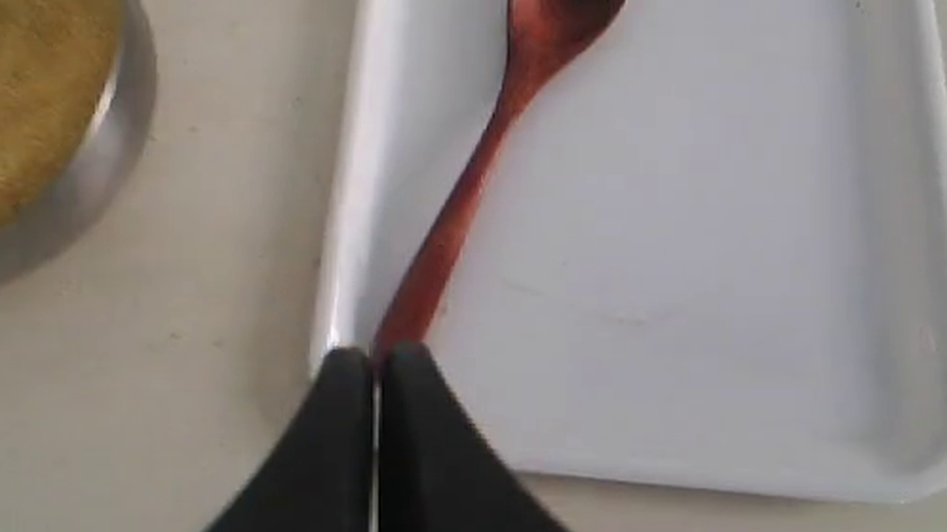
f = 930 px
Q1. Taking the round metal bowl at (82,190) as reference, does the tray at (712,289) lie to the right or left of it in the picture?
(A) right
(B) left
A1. (A) right

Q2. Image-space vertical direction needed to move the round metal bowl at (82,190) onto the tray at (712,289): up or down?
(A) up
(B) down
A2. (B) down

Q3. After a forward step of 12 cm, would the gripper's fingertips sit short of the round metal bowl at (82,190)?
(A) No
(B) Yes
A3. (B) Yes

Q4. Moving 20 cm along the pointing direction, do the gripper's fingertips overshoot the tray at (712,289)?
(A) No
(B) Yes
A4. (B) Yes

